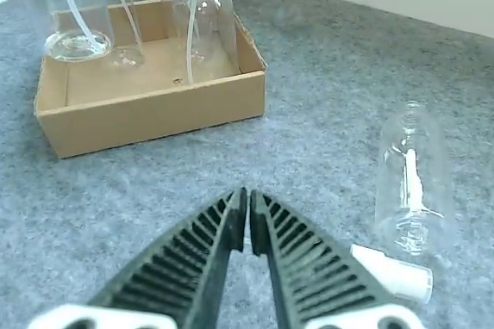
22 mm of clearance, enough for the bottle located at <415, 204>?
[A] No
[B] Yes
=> A
